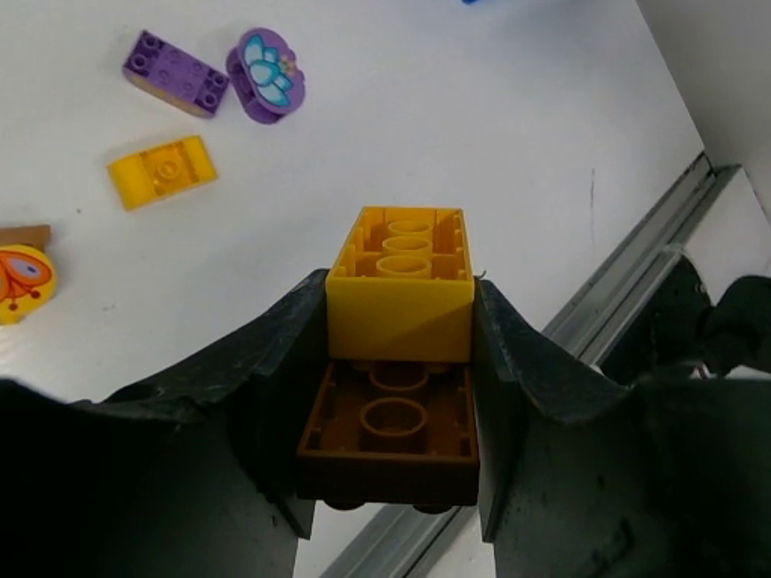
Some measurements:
> To move the purple brick @ [175, 74] away from the middle of the image, do I slide it right or left?
left
> If the picture stays fixed, which way must the frame move to put the small yellow brick @ [164, 170] in the centre, left or right?
left
> To stop the brown brick @ [387, 435] from being pushed sideways into the small yellow brick @ [164, 170], which side of the brown brick @ [387, 435] should a stopper go on, left or right, as the camera sees it?
left
> Once the picture is given a quarter turn to the left, is the purple brick @ [175, 74] positioned lower or higher than the brown brick @ [387, 435]?
lower
> If the image were displayed upside down on a monitor, which of the brown brick @ [387, 435] or the small yellow brick @ [164, 170] would a viewer see further up the screen?
the brown brick
